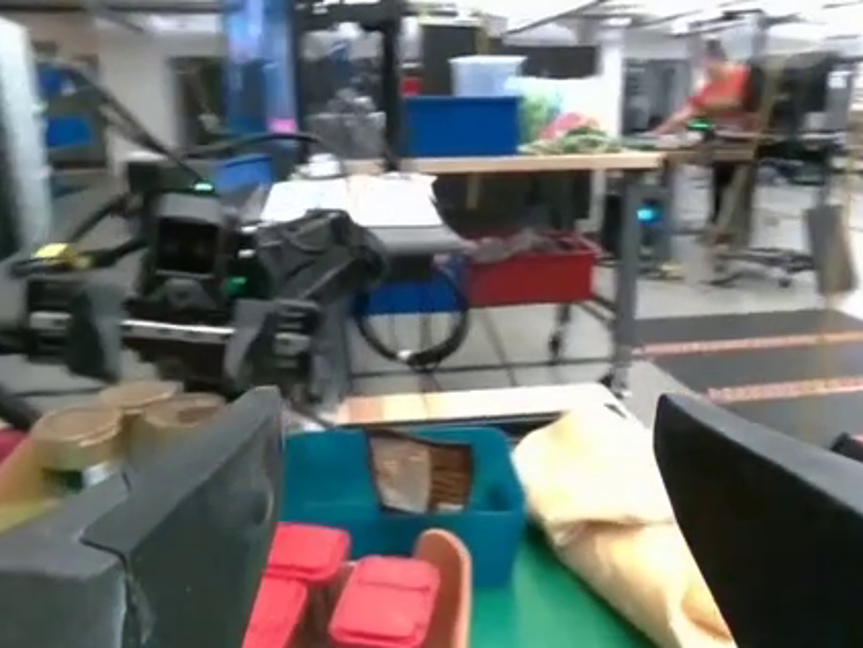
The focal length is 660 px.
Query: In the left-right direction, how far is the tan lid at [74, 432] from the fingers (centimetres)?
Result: 25.5 cm left
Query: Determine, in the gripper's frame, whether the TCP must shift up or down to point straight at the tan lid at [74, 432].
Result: Down
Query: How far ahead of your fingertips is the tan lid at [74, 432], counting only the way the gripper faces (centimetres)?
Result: About 31.0 cm
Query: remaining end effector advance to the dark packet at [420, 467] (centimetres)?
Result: About 30.9 cm
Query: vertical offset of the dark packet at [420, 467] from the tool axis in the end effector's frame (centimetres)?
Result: 22.2 cm down
